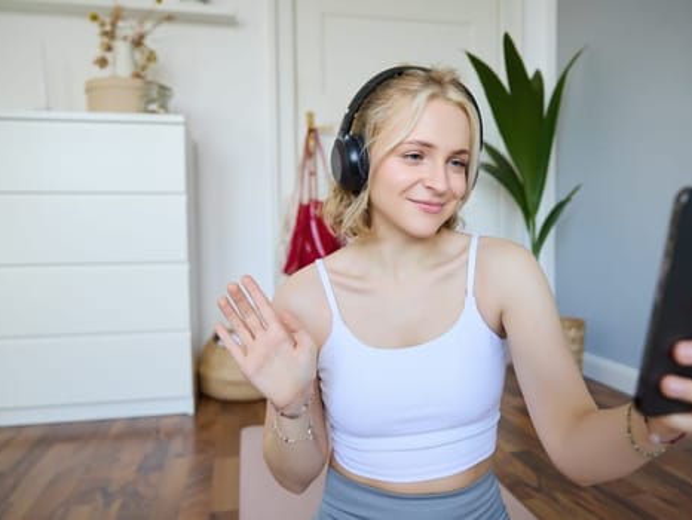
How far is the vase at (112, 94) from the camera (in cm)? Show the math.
Edge pixels: (84, 93), (146, 94)
True span ≈ 23.1 cm
Apparent span = √((146 − 84)² + (94 − 93)²) = 62 px
Focal length ≈ 590 px
Distance = focal length × true span ÷ apparent span = 590 × 23.1 ÷ 62 = 219.8 cm
